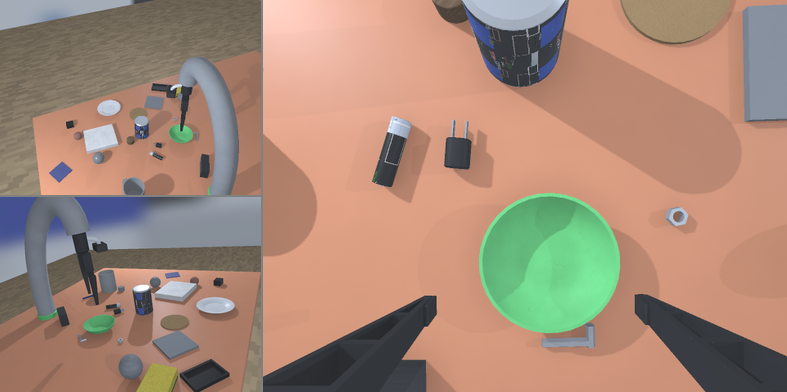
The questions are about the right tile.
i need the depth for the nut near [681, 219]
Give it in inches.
11.2 inches
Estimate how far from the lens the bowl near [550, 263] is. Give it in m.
0.290 meters
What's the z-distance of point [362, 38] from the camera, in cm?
29.6 centimeters
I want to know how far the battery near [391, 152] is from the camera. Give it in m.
0.280 meters
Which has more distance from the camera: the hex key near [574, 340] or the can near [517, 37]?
The hex key
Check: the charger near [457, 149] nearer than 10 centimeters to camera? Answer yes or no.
No
